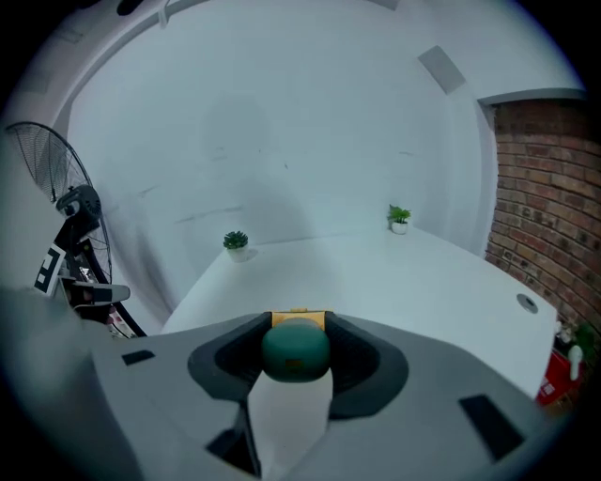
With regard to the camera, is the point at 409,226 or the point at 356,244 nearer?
the point at 356,244

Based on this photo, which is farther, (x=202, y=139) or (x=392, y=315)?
(x=202, y=139)

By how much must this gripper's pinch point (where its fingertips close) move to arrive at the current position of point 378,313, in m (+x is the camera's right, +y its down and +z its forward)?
(0.126, 0.053, 0.081)

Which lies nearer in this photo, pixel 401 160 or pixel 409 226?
pixel 401 160

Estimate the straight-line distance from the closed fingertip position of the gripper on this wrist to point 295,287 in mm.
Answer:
173

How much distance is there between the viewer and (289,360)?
6.5 centimetres

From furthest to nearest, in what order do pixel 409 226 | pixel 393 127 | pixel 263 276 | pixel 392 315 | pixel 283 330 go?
pixel 409 226, pixel 393 127, pixel 263 276, pixel 392 315, pixel 283 330

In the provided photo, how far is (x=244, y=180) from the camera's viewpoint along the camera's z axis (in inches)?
15.99

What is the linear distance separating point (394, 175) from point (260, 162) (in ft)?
1.557

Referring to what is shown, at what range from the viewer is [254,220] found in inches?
17.83

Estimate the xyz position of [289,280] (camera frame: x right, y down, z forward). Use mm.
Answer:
(-23, 80, 299)

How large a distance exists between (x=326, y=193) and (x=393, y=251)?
0.272m

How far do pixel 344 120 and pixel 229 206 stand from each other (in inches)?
18.43

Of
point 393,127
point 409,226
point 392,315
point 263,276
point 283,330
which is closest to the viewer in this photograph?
point 283,330

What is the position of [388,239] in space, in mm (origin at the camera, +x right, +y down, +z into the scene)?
(296, -15, 434)

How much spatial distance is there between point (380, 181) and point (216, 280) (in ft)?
1.962

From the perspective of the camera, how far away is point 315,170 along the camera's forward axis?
418 millimetres

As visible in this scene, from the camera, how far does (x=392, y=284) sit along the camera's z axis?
24.2 centimetres

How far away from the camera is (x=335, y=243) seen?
0.442 m

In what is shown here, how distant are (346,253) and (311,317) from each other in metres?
0.310

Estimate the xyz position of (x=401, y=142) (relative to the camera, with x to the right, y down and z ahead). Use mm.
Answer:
(376, -377, 396)

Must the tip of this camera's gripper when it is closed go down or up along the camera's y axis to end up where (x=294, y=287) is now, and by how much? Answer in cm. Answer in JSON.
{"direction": "down", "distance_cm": 3.4}

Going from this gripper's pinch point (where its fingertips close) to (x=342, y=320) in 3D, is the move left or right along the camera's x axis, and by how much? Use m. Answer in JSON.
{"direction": "right", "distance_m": 0.036}

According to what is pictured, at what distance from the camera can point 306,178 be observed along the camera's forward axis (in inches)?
16.68

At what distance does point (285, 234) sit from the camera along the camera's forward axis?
0.480 m

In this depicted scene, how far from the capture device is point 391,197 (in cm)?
46.9

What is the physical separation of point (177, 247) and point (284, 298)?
1.630 feet
